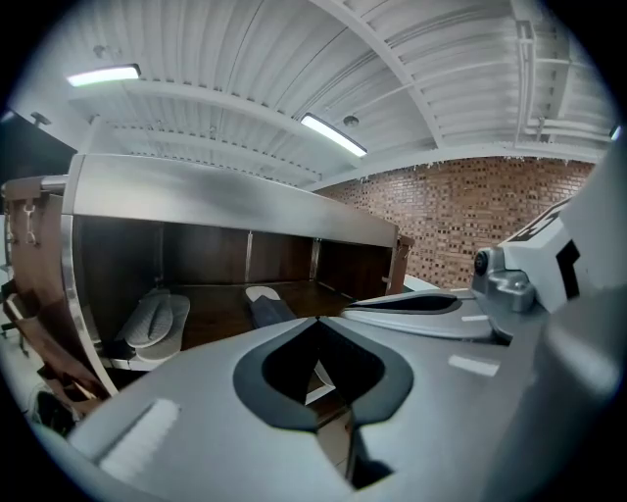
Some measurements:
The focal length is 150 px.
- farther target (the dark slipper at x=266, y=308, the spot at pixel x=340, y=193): spot at pixel x=340, y=193
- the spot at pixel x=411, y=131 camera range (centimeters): 177.8
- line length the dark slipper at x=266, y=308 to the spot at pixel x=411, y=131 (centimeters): 300.6
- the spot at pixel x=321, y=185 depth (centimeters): 402.4
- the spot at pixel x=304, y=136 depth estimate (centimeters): 224.7
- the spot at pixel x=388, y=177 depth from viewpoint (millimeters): 2460
